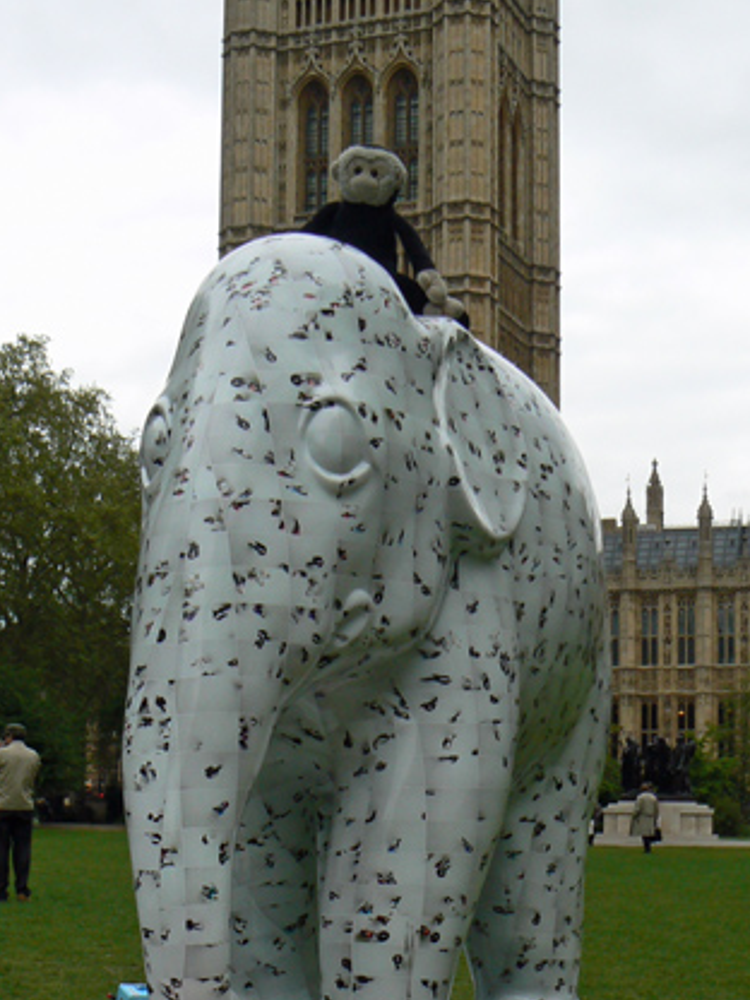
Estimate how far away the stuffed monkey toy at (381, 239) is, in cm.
281.1
